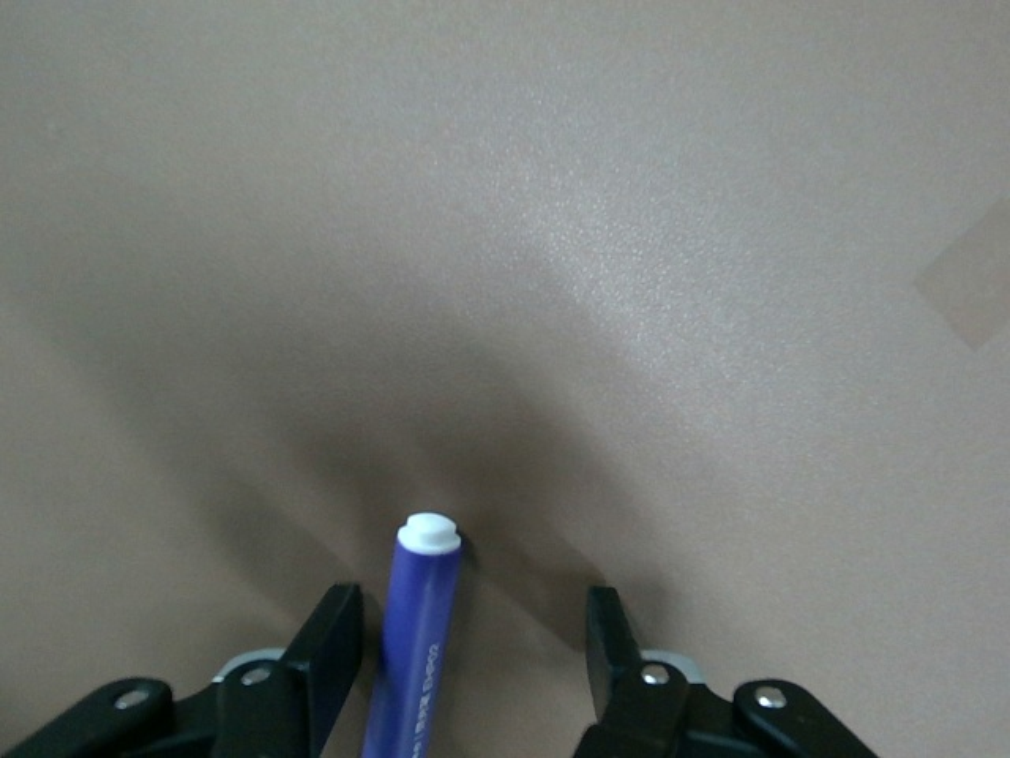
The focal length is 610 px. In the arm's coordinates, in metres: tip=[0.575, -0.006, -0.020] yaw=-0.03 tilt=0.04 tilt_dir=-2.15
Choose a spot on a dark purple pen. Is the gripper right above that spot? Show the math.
Dark purple pen: at (414, 648)
Going straight down, the gripper lands at: (471, 617)
Offset right in the image ~ -0.010 m
Offset up in the image ~ 0.006 m, ignoring height (the point only appears below the landing spot because of the viewpoint)
Image right, in the arm's axes = (cos(yaw), sin(yaw)) = (cos(-0.03), sin(-0.03)) = (1.000, -0.030)
Image up, in the arm's axes = (-sin(yaw), cos(yaw)) = (0.030, 1.000)
Move = offset right * image right + offset up * image up = -0.010 * (1.000, -0.030) + 0.006 * (0.030, 1.000) = (-0.010, 0.006) m
Target = tip + move = (0.575, -0.006) + (-0.010, 0.006) = (0.565, 0.000) m
Distance to move = sqrt((-0.010)**2 + 0.006**2) = 0.012 m
Lined up (within 0.02 m)? 0.012 < 0.02, so yes
